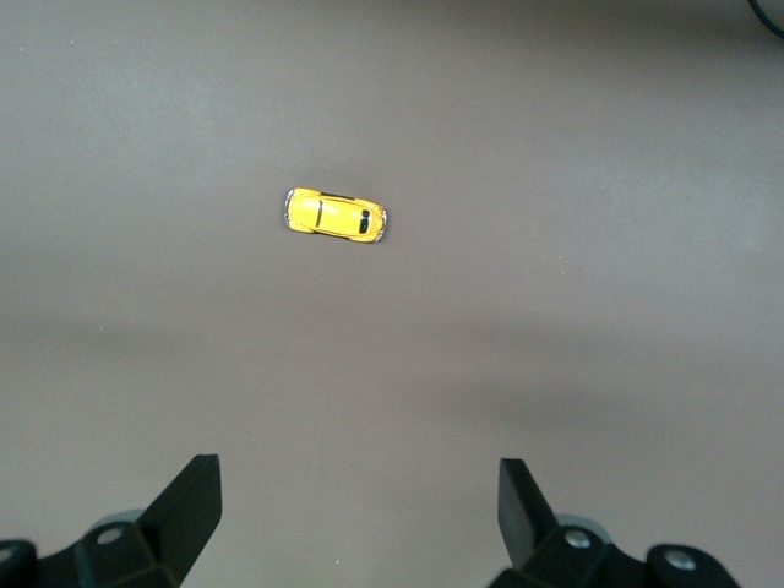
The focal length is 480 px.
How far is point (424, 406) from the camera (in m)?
0.592
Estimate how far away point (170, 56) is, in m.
0.512
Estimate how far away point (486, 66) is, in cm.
52.4
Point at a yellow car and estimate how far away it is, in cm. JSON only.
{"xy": [314, 211], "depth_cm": 51.2}
